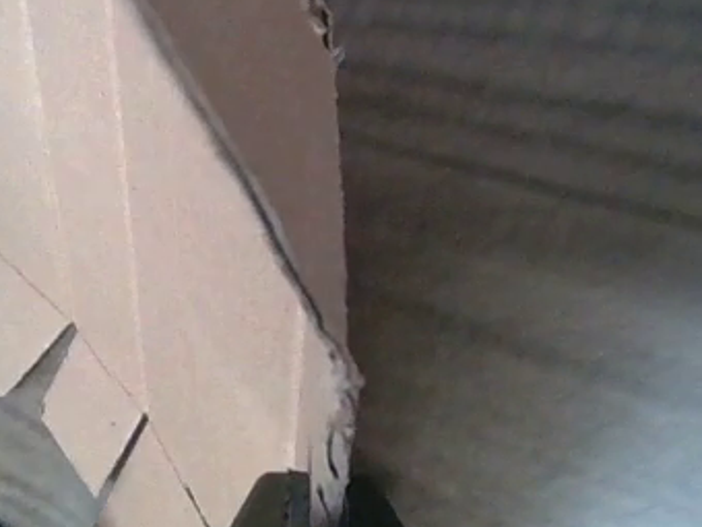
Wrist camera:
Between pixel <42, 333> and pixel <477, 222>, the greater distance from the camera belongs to pixel <42, 333>.
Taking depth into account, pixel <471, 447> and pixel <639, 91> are 9.8 cm apart.
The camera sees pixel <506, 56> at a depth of 20.9 cm.
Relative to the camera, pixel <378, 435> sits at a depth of 22.8 cm.
